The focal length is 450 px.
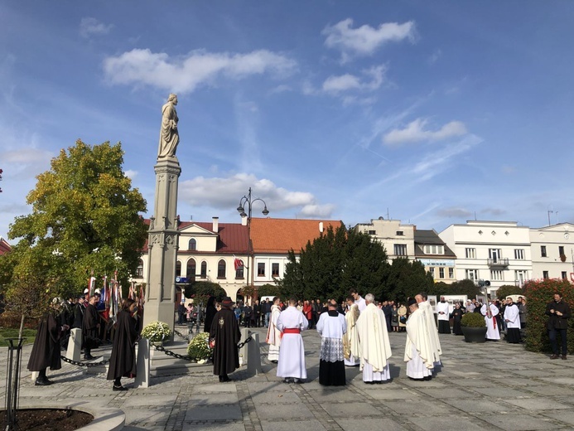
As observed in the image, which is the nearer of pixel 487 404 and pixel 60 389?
pixel 487 404

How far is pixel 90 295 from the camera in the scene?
58.7 feet

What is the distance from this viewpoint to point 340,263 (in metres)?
33.2

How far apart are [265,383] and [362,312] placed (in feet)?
8.92

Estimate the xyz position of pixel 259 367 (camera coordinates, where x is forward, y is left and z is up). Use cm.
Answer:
(1105, 67, -370)

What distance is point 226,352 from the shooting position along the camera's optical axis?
957 cm

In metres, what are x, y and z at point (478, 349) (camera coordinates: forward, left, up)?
(16.19, -6.82, -4.77)

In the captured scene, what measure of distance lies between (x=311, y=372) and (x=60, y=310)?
19.4 feet

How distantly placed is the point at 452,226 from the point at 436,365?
2215 inches

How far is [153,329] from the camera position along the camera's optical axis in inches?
464

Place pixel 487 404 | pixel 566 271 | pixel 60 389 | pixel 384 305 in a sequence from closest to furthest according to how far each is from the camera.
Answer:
pixel 487 404, pixel 60 389, pixel 384 305, pixel 566 271

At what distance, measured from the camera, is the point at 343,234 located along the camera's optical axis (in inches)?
1377

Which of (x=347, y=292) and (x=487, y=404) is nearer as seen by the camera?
(x=487, y=404)

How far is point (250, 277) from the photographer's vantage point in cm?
5669

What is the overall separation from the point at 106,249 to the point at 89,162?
595 cm

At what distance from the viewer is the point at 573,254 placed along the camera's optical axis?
65250 millimetres

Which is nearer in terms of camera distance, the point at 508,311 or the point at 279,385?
the point at 279,385

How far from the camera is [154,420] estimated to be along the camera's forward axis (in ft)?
21.7

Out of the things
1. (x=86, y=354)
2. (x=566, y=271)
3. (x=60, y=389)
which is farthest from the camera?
(x=566, y=271)

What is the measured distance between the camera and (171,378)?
10133 mm

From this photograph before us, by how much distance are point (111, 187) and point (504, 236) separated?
186 ft

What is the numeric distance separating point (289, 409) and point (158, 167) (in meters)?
9.16

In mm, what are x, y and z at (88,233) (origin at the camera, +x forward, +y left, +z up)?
(27172, 11900, -1066)
